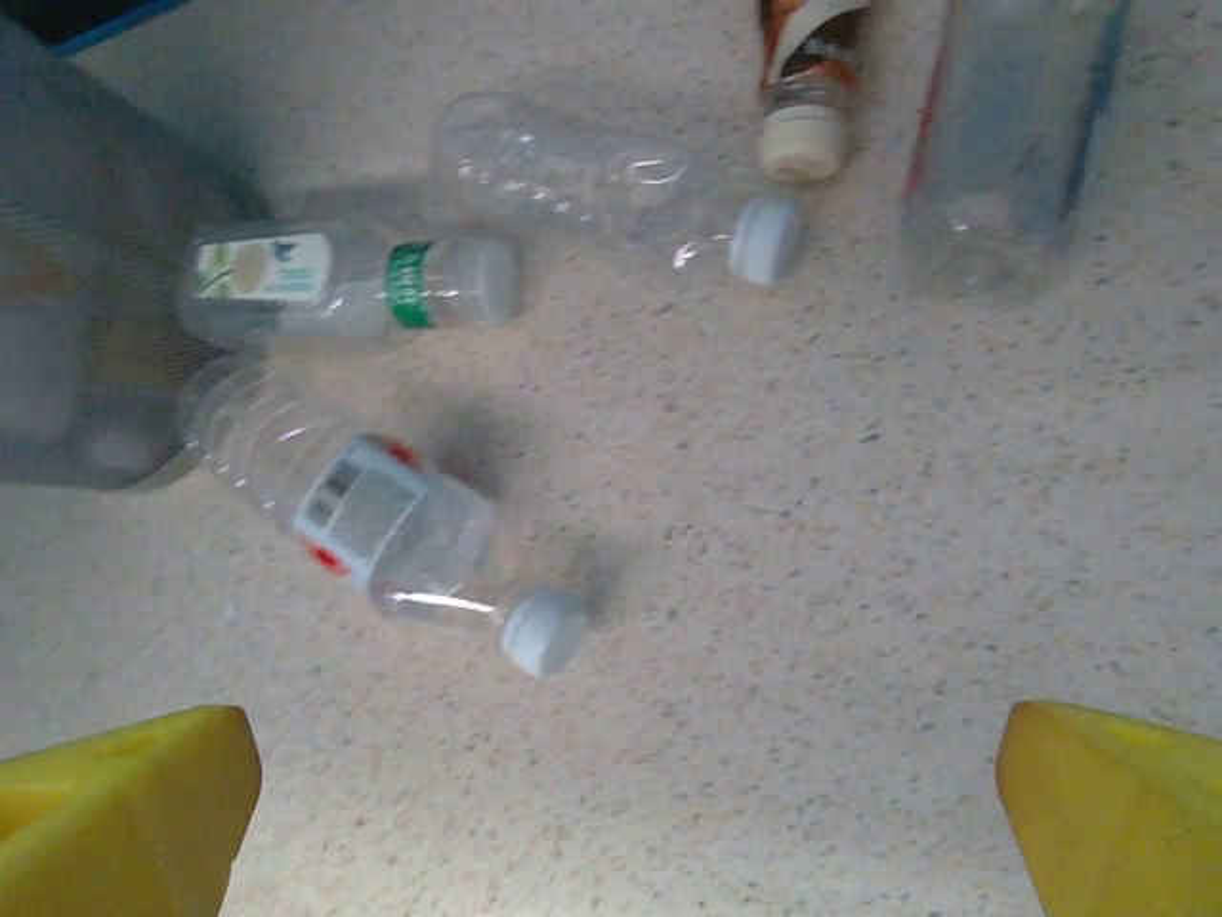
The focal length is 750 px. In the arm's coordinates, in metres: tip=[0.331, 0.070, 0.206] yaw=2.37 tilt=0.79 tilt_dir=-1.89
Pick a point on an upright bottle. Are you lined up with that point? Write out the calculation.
Upright bottle: pixel (1003, 134)
Spot straight below the gripper: (845, 677)
Gap right in the picture ≈ 0.069 m
Gap up in the picture ≈ 0.167 m
Picture right, in the arm's axes = (cos(yaw), sin(yaw)) = (cos(2.37), sin(2.37)) = (-0.717, 0.697)
Picture up, in the arm's axes = (-sin(yaw), cos(yaw)) = (-0.697, -0.717)
Move = gap right × picture right + gap up × picture up = 0.069 × (-0.717, 0.697) + 0.167 × (-0.697, -0.717) = (-0.166, -0.072) m
Goal = tip + move = (0.331, 0.070) + (-0.166, -0.072) = (0.165, -0.002) m
Length of the move = √((-0.166)² + (-0.072)²) = 0.181 m
Lined up (within 0.02 m)? 0.181 ≥ 0.02, so no
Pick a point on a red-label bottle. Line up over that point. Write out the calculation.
Red-label bottle: pixel (390, 514)
Spot straight below the gripper: (845, 677)
Gap right in the picture ≈ -0.155 m
Gap up in the picture ≈ 0.062 m
Picture right, in the arm's axes = (cos(yaw), sin(yaw)) = (cos(2.37), sin(2.37)) = (-0.717, 0.697)
Picture up, in the arm's axes = (-sin(yaw), cos(yaw)) = (-0.697, -0.717)
Move = gap right × picture right + gap up × picture up = -0.155 × (-0.717, 0.697) + 0.062 × (-0.697, -0.717) = (0.068, -0.152) m
Goal = tip + move = (0.331, 0.070) + (0.068, -0.152) = (0.399, -0.082) m
Length of the move = √(0.068² + (-0.152)²) = 0.167 m
Lined up before the move (within 0.02 m)? 0.167 ≥ 0.02, so no
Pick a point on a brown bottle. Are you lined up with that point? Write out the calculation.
Brown bottle: pixel (810, 58)
Spot straight below the gripper: (845, 677)
Gap right in the picture ≈ 0.012 m, after correcting for the viewing angle (in raw pixels, the point is left of the landing spot)
Gap up in the picture ≈ 0.222 m
Picture right, in the arm's axes = (cos(yaw), sin(yaw)) = (cos(2.37), sin(2.37)) = (-0.717, 0.697)
Picture up, in the arm's axes = (-sin(yaw), cos(yaw)) = (-0.697, -0.717)
Move = gap right × picture right + gap up × picture up = 0.012 × (-0.717, 0.697) + 0.222 × (-0.697, -0.717) = (-0.163, -0.151) m
Goal = tip + move = (0.331, 0.070) + (-0.163, -0.151) = (0.168, -0.081) m
Length of the move = √((-0.163)² + (-0.151)²) = 0.222 m
Lined up (within 0.02 m)? 0.222 ≥ 0.02, so no
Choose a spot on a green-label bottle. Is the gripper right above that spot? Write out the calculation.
Green-label bottle: pixel (325, 285)
Spot straight below the gripper: (845, 677)
Gap right in the picture ≈ -0.203 m
Gap up in the picture ≈ 0.170 m
Picture right, in the arm's axes = (cos(yaw), sin(yaw)) = (cos(2.37), sin(2.37)) = (-0.717, 0.697)
Picture up, in the arm's axes = (-sin(yaw), cos(yaw)) = (-0.697, -0.717)
Move = gap right × picture right + gap up × picture up = -0.203 × (-0.717, 0.697) + 0.170 × (-0.697, -0.717) = (0.027, -0.263) m
Goal = tip + move = (0.331, 0.070) + (0.027, -0.263) = (0.358, -0.193) m
Length of the move = √(0.027² + (-0.263)²) = 0.264 m
Lined up (within 0.02 m)? 0.264 ≥ 0.02, so no
